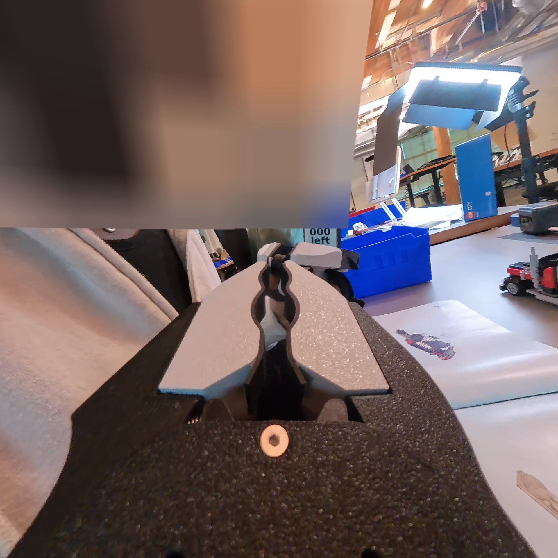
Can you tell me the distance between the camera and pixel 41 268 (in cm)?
14.0

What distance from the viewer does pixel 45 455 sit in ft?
0.364

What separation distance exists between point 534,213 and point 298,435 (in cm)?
71.7

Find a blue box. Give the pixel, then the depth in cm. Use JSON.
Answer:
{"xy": [477, 178], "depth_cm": 66.8}

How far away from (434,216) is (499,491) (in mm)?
883

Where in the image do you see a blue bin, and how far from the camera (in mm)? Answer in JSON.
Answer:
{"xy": [389, 262], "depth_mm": 446}

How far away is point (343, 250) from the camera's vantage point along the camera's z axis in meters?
0.186

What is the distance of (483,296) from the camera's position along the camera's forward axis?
0.339 m

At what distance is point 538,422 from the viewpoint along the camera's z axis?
0.521 ft

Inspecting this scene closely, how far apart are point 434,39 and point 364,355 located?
6139mm

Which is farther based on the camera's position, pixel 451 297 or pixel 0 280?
pixel 451 297

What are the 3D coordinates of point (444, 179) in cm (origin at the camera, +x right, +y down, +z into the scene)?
(294.9, -177.1, 417.8)

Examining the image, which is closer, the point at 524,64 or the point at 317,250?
the point at 317,250

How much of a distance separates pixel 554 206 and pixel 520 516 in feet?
2.075

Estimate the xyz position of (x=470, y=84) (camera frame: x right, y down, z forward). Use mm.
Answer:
(544, -553, 665)

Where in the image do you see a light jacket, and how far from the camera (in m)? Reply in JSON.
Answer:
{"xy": [75, 317], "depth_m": 0.147}

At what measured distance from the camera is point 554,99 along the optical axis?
3996mm

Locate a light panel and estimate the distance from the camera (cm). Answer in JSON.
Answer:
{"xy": [452, 93], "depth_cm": 67.5}

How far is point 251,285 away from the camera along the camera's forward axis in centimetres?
10.5

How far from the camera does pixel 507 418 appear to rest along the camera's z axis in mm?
167
